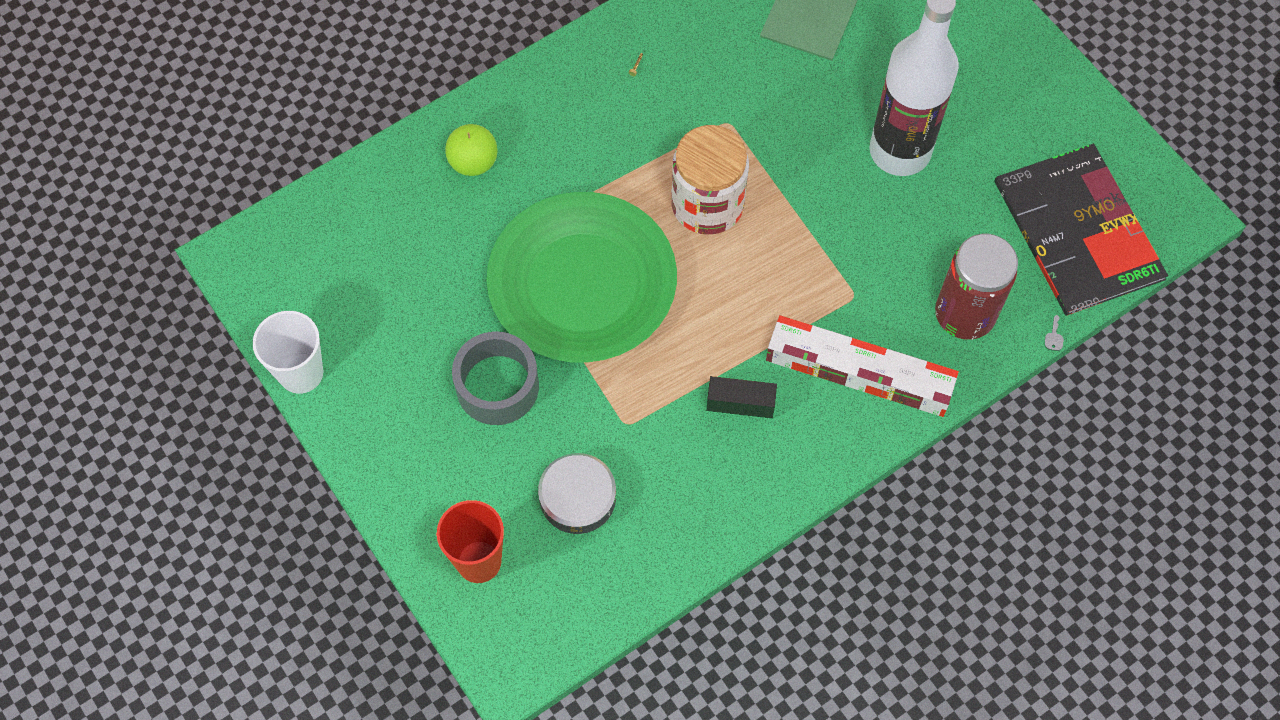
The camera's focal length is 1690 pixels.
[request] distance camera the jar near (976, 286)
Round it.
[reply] 1.8m
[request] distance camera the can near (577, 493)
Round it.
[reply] 1.8m
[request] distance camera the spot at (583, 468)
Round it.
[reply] 1.9m
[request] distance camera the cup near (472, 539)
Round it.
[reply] 1.8m
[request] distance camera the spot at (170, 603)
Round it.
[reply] 2.7m
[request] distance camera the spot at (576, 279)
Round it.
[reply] 2.0m
